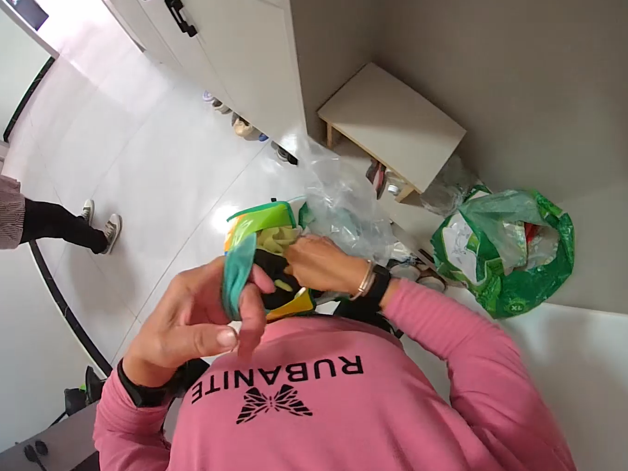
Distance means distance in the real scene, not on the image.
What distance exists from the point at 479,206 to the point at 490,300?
21.2cm

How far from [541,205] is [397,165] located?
0.36m

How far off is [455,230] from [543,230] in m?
0.28

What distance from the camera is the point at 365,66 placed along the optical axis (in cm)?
67.1

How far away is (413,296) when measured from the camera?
0.33 m

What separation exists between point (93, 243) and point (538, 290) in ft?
6.55

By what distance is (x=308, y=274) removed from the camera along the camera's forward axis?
0.38 metres

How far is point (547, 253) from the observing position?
558 mm

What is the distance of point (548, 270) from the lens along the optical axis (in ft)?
1.65

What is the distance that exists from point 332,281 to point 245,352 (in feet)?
0.57

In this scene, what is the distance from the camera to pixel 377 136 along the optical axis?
67.2cm

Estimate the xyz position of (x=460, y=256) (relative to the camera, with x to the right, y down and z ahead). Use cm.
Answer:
(41.6, 6.3, 73.7)

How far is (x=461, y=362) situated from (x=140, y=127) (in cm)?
194.7

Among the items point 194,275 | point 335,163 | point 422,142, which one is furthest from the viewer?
point 335,163

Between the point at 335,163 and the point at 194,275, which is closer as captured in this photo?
the point at 194,275

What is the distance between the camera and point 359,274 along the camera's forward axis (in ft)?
1.16

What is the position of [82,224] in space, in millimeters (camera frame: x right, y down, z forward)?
(-1461, -51, 1346)

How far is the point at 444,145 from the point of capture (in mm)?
633

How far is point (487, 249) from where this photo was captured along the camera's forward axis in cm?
49.0

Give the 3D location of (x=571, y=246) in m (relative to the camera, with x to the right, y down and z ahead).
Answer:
(0.536, 0.030, 0.413)

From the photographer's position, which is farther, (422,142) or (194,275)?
(422,142)

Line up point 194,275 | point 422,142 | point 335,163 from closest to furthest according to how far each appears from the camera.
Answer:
1. point 194,275
2. point 422,142
3. point 335,163
